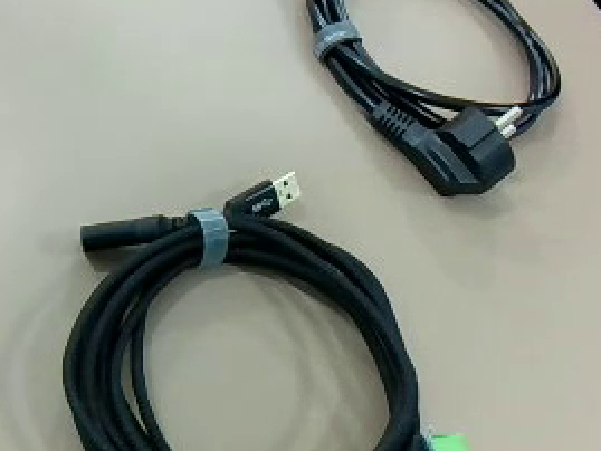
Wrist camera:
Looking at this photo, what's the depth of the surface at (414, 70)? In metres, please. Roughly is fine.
approximately 0.43 metres
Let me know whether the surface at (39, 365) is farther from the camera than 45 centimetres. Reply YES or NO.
NO
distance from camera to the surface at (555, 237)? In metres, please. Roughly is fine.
approximately 0.40 metres
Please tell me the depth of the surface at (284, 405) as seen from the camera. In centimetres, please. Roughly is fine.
approximately 30 centimetres
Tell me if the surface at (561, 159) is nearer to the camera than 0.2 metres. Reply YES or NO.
NO
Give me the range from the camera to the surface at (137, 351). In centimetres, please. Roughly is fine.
approximately 28 centimetres
